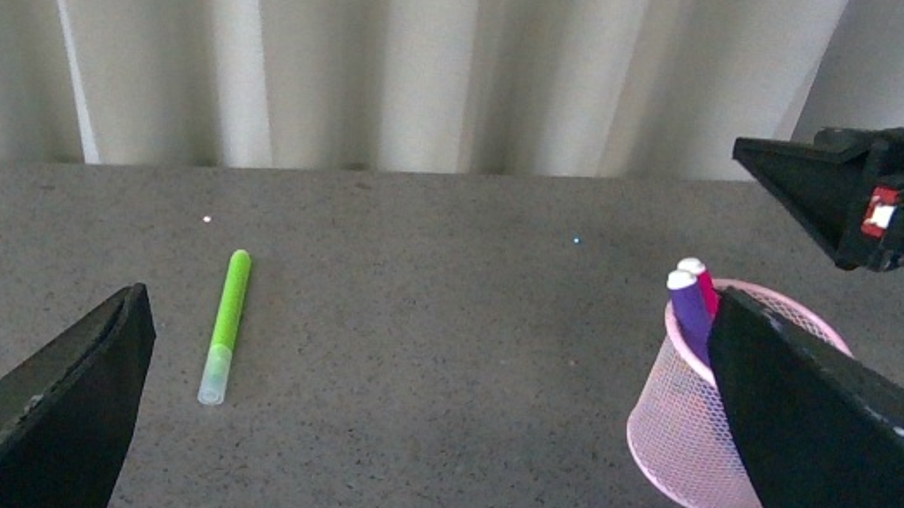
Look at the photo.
How far must the arm move sideways so the gripper is aligned with the purple pen located at (683, 288)? Use a full sentence. Answer: The arm's lateral step to align the jaws with the purple pen located at (683, 288) is 155 millimetres right.
Robot self-check: advance 100 millimetres in gripper direction; still short of the purple pen located at (683, 288)? Yes or no? Answer: Yes
